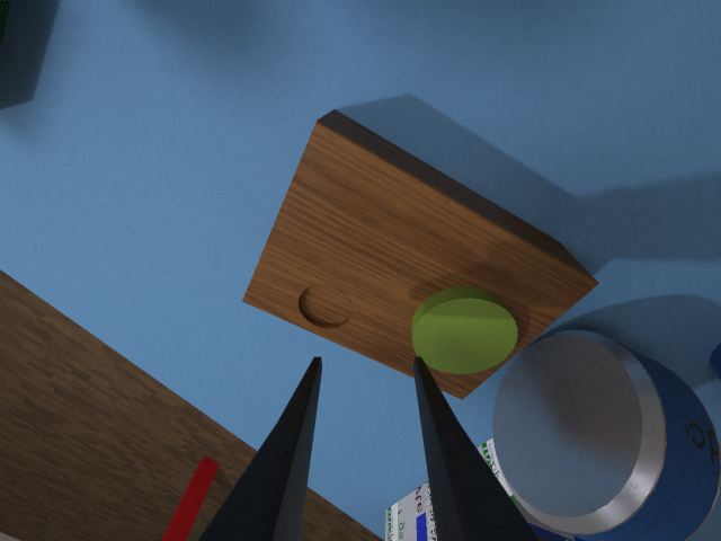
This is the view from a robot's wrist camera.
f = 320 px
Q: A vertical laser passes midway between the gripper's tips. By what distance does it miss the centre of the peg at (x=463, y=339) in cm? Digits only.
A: 4
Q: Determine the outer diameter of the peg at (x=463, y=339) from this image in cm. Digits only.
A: 4
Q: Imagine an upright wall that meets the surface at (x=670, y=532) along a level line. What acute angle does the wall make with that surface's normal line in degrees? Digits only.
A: 13
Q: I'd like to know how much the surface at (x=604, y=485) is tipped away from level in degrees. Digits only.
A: 90
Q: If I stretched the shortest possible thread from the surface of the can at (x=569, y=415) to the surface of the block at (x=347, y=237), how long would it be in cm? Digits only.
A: 3
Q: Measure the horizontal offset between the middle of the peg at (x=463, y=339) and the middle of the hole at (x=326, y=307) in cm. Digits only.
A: 6
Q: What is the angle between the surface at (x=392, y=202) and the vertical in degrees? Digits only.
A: 90
